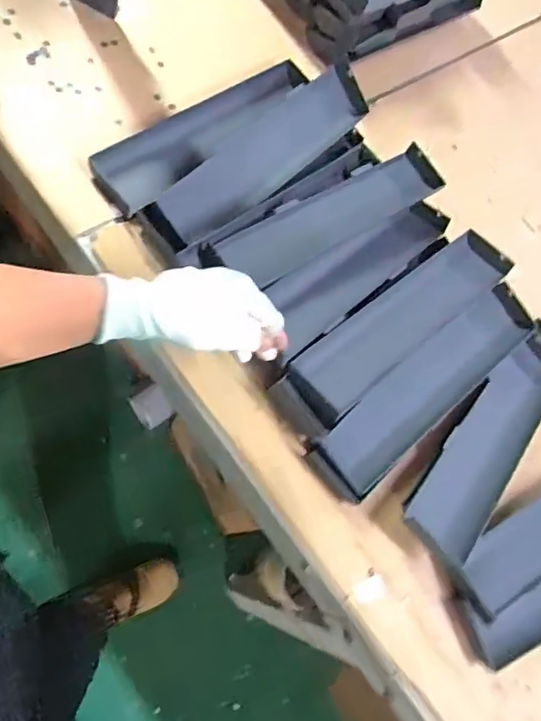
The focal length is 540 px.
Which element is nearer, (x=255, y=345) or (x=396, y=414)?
(x=255, y=345)

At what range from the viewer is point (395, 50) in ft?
2.663

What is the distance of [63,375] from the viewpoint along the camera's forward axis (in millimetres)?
1232

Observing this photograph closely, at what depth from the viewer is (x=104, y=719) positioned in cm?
116.5

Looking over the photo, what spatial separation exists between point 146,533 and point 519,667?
2.695 ft

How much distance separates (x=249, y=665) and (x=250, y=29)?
4.108ft

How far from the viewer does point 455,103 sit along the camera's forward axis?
2.752 ft

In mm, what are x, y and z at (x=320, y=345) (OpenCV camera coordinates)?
(54, -17, 583)

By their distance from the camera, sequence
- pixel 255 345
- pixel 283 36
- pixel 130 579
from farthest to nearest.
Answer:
pixel 130 579
pixel 283 36
pixel 255 345

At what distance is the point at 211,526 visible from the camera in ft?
3.995

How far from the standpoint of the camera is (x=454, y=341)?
663mm

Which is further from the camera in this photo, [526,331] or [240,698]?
[240,698]

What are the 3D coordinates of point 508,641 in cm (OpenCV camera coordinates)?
(25.2, 29.8, 57.2)

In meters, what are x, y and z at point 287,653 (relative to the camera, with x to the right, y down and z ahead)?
(0.039, 0.660, 1.217)

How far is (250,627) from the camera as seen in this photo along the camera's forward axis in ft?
4.180

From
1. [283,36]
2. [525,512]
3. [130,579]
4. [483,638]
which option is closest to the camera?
[483,638]

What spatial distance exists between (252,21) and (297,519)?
0.714 metres

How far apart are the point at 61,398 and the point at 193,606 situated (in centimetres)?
59.8

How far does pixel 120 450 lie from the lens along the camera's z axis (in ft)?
4.105

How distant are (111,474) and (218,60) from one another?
2.886 ft

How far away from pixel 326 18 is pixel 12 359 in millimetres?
655

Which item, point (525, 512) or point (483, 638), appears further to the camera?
point (525, 512)

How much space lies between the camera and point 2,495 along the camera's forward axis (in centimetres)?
118.3
